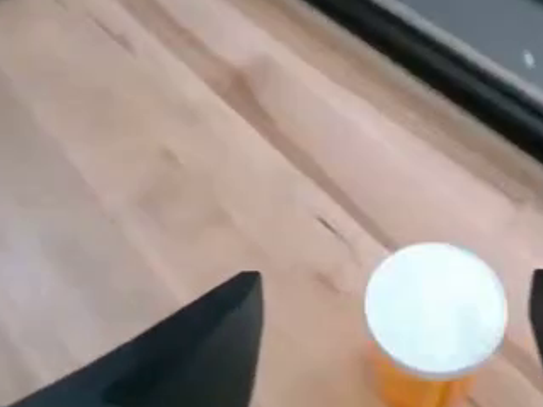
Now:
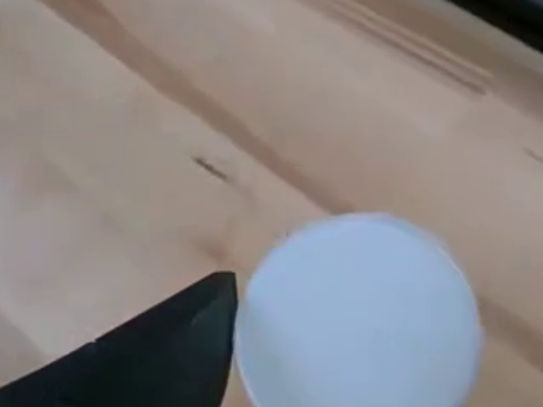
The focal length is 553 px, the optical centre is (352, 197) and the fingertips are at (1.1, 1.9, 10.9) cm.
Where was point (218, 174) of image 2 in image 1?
[331, 229]
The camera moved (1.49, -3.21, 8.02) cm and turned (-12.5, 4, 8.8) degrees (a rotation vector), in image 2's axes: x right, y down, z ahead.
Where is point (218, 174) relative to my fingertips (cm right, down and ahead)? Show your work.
In image 1: (331, 229)
Lens distortion: small
Corrected for the turn = (331, 229) rotated by (12.5, -4, -8.8) degrees = (288, 114)
Parallax in x = 288 − 218 = 70 px
Pixels from centre = 288 − 352 = -64 px
Depth = (focal length × move right − pixels from centre × move ahead) / parallax = (553 × 1.49 − (-64) × 8.02) / 70 = (823.97 − (-513.28)) / 70 = 1337.25 / 70 = 19.1 cm
Right of the camera = (x − centre x) × depth / focal length = (218 − 352) × 19.1 / 553 = -4.6 cm
Down from the camera = (y − centre y) × depth / focal length = (174 − 197) × 19.1 / 553 = -0.8 cm
Offset = (right, down, depth) − fingertips = (-4.6, -0.8, 19.1) − (1.1, 1.9, 10.9) = (-5.7, -2.7, 8.2) cm
Would closing now pinch that exact spot? no
